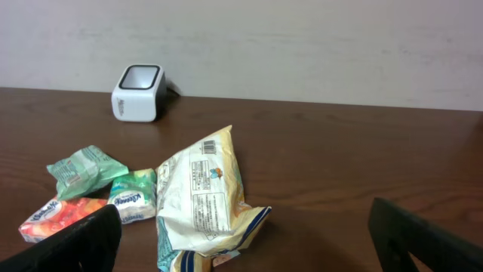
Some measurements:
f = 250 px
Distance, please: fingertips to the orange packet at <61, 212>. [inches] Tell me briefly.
Right now, the orange packet at <61, 212> is 10.4 inches from the gripper tips.
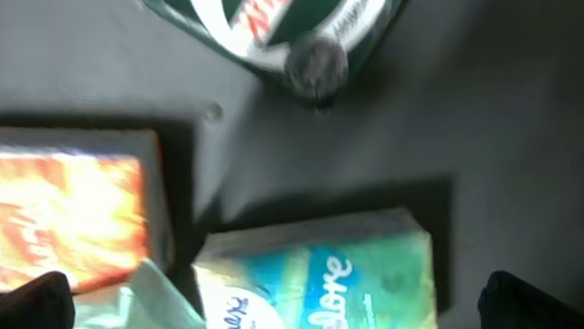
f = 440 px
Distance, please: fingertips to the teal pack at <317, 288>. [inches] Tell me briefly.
Right now, the teal pack at <317, 288> is 1.6 inches from the gripper tips.
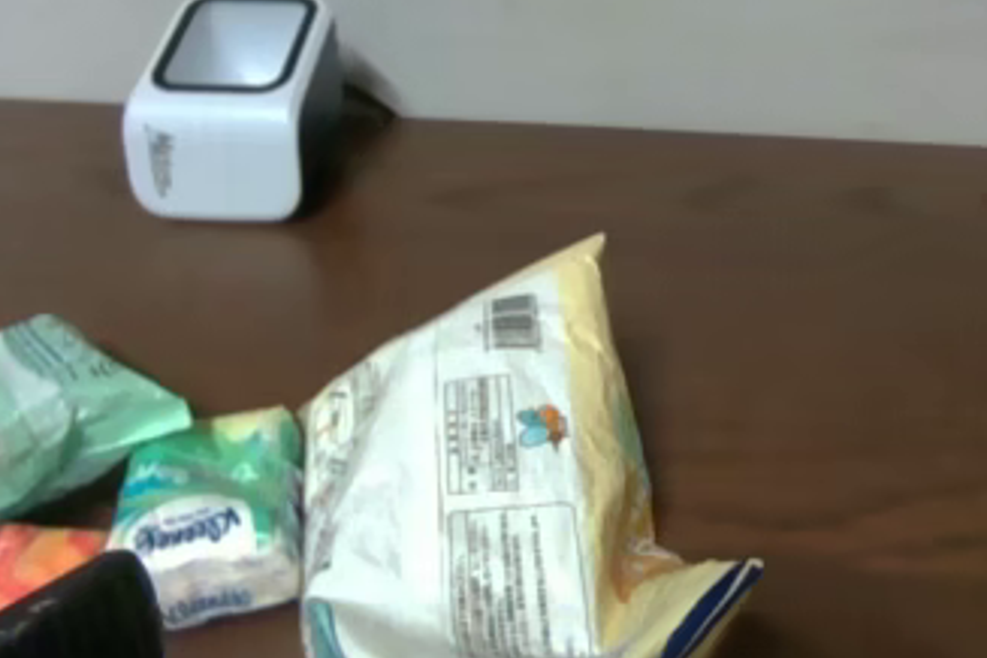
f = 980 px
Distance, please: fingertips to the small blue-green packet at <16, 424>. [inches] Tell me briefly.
Right now, the small blue-green packet at <16, 424> is 11.1 inches from the gripper tips.
